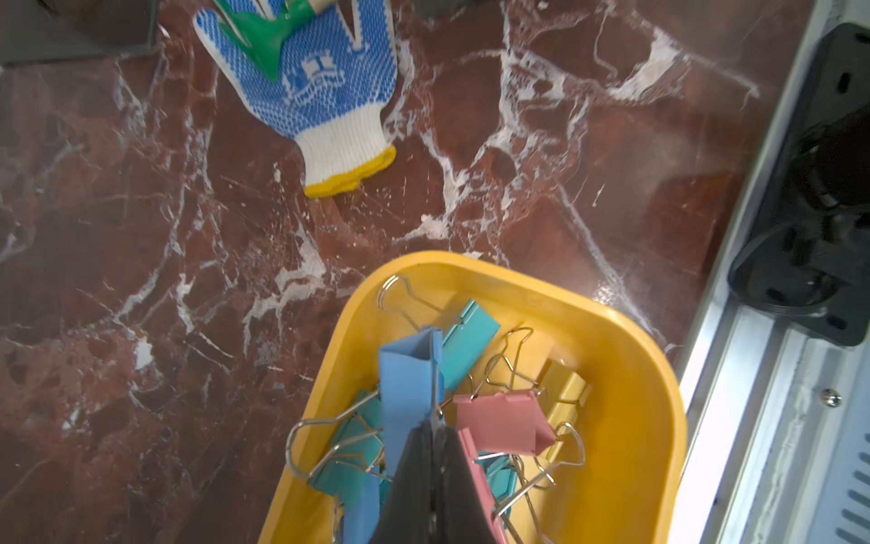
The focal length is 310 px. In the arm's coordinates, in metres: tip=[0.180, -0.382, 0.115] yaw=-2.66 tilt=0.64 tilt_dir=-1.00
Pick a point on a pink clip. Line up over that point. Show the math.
Pink clip: pixel (498, 419)
Spot straight below the gripper: (443, 385)
Error right in the picture ≈ 0.028 m
Error up in the picture ≈ -0.009 m
Picture right, in the arm's axes = (cos(yaw), sin(yaw)) = (cos(-2.66), sin(-2.66)) = (-0.886, -0.463)
Picture up, in the arm's axes = (-sin(yaw), cos(yaw)) = (0.463, -0.886)
Move = error right · picture right + error up · picture up = 0.028 · (-0.886, -0.463) + (-0.009) · (0.463, -0.886) = (-0.029, -0.005) m
New position = tip + move = (0.180, -0.382) + (-0.029, -0.005) = (0.151, -0.387) m
Length of the move = √((-0.029)² + (-0.005)²) = 0.029 m
Lined up to begin with (within 0.02 m)? 0.029 ≥ 0.02, so no
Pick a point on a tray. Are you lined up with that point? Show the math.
Tray: pixel (650, 376)
Spot straight below the gripper: (443, 385)
Error right in the picture ≈ 0.099 m
Error up in the picture ≈ 0.010 m
Picture right, in the arm's axes = (cos(yaw), sin(yaw)) = (cos(-2.66), sin(-2.66)) = (-0.886, -0.463)
Picture up, in the arm's axes = (-sin(yaw), cos(yaw)) = (0.463, -0.886)
Move = error right · picture right + error up · picture up = 0.099 · (-0.886, -0.463) + 0.010 · (0.463, -0.886) = (-0.083, -0.055) m
New position = tip + move = (0.180, -0.382) + (-0.083, -0.055) = (0.097, -0.437) m
Length of the move = √((-0.083)² + (-0.055)²) = 0.100 m
Lined up (within 0.02 m)? 0.100 ≥ 0.02, so no
